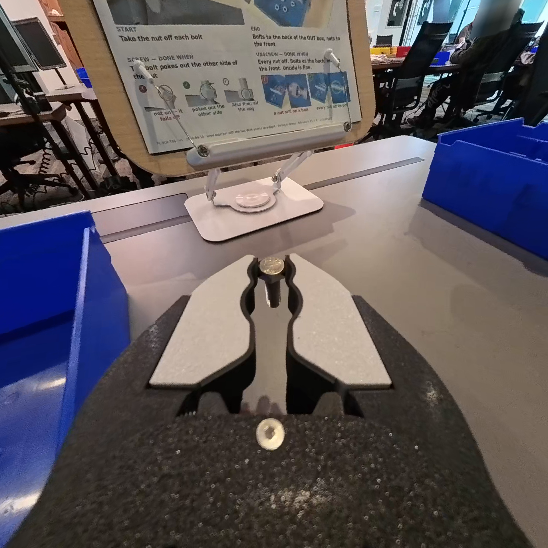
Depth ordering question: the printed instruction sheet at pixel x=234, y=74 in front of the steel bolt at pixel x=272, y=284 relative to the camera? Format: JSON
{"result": false}
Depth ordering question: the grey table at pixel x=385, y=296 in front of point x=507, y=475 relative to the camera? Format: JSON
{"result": false}
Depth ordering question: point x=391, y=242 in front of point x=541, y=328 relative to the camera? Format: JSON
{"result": false}
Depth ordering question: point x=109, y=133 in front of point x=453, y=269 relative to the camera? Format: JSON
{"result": false}
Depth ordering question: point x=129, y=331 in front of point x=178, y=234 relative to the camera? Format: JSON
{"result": true}
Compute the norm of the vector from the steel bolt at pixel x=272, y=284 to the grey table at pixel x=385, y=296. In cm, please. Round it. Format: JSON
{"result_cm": 18}
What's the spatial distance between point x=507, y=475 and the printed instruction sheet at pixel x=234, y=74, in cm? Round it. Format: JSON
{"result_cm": 42}
